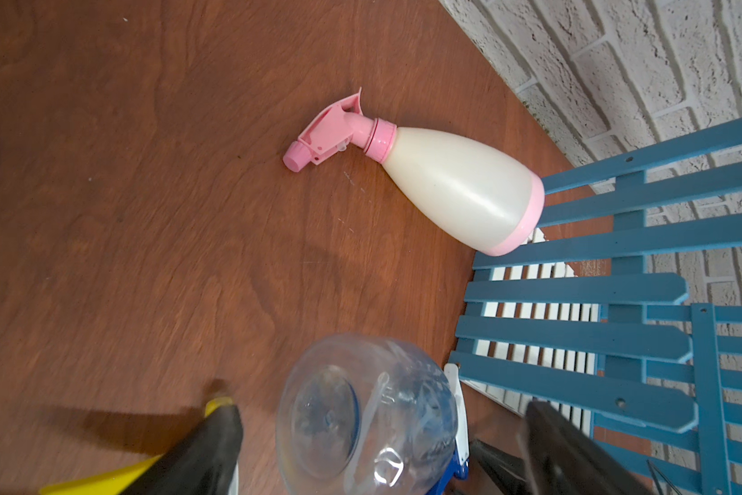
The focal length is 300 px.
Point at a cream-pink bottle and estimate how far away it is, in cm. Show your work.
Position in the image: (465, 183)
Edge pixels: (310, 124), (537, 221)
Size in pixels = √((537 − 310)² + (221 − 124)²) = 247 px
True size ≈ 19.5 cm
Distance = focal length × true size / size in pixels = 300 × 19.5 / 247 = 23.7 cm
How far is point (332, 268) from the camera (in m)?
0.23
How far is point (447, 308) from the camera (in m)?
0.30
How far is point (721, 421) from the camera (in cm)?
33.4
